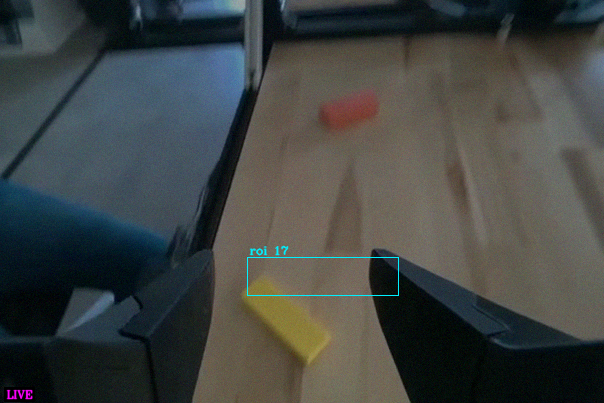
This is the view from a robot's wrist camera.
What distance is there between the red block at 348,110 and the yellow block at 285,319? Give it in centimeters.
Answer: 25.4 cm.
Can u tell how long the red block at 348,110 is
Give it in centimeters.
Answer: 6.9 cm.
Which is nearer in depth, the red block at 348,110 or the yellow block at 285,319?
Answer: The yellow block.
